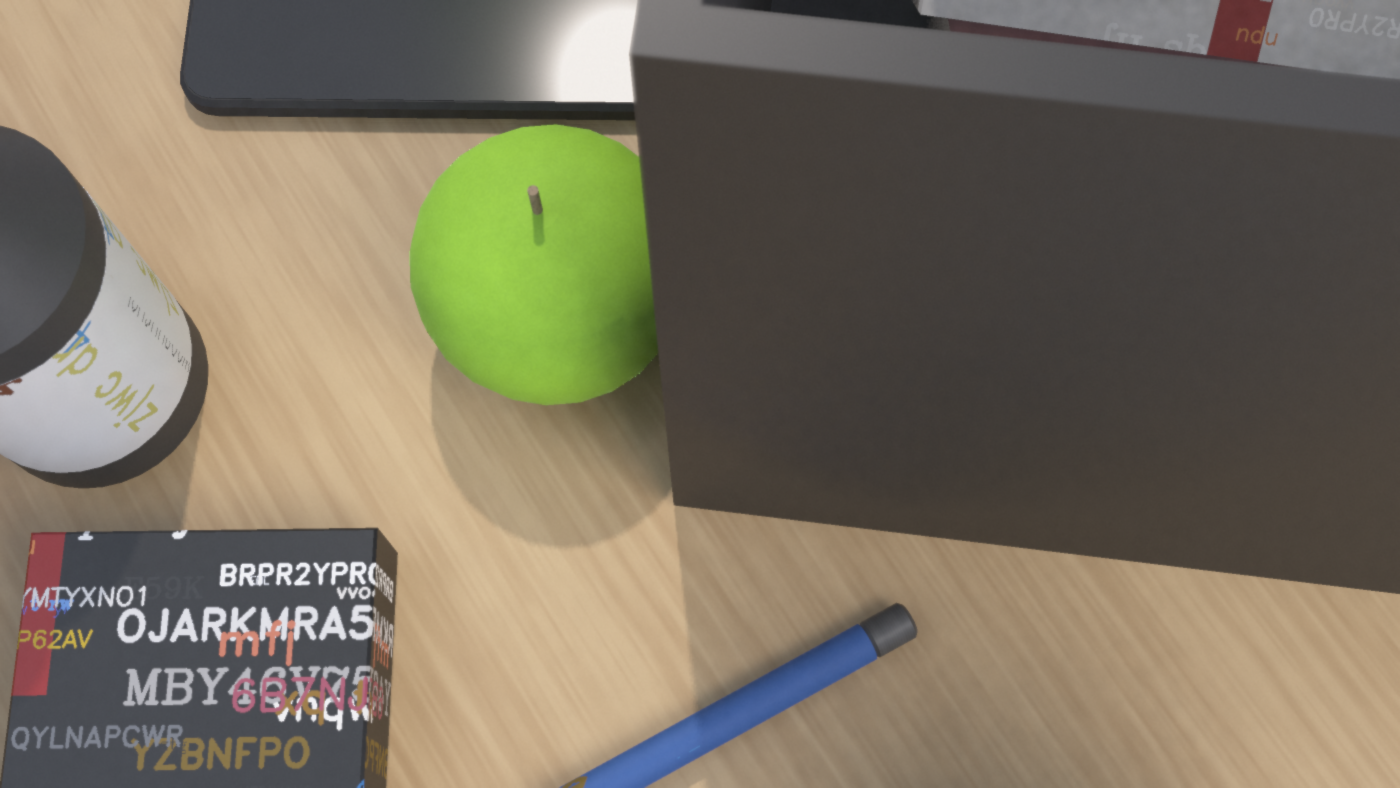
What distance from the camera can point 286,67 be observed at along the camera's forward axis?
0.450 metres

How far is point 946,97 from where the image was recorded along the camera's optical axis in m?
0.207

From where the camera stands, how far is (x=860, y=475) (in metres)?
0.369

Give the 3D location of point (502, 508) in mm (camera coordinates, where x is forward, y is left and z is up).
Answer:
(417, 50, -29)

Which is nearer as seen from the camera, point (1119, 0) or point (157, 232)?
point (1119, 0)

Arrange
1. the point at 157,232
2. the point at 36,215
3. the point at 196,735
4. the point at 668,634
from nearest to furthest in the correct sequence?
1. the point at 36,215
2. the point at 196,735
3. the point at 668,634
4. the point at 157,232

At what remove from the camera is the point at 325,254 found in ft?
1.445

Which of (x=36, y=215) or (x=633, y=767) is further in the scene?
(x=633, y=767)

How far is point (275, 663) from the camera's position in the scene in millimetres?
377

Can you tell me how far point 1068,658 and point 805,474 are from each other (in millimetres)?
87

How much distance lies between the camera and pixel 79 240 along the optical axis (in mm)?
344

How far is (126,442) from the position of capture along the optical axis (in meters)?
0.401

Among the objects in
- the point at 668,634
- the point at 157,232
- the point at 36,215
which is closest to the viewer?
the point at 36,215

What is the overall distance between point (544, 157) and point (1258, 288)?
0.601ft

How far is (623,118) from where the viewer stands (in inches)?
17.72

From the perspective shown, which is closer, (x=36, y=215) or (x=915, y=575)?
(x=36, y=215)

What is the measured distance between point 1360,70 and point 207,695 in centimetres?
31.0

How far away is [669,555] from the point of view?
413 millimetres

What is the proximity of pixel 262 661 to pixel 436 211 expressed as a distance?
112mm

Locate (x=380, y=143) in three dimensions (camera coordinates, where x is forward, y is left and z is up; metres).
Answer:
(0.451, 0.088, 0.069)

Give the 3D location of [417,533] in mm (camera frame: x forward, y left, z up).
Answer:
(415, 72, -35)

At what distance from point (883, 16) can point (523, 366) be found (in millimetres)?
156

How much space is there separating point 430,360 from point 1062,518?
0.168m
